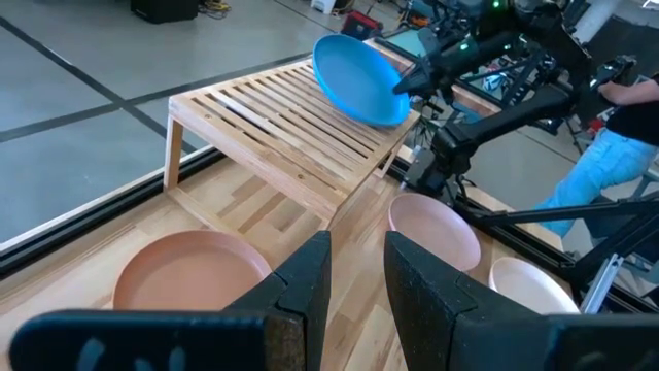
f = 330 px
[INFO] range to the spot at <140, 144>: 177.2 cm
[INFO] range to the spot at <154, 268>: 41.6 cm
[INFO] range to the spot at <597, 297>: 65.4 cm
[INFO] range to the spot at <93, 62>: 219.4 cm
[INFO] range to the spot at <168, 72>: 243.2 cm
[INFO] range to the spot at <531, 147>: 391.7 cm
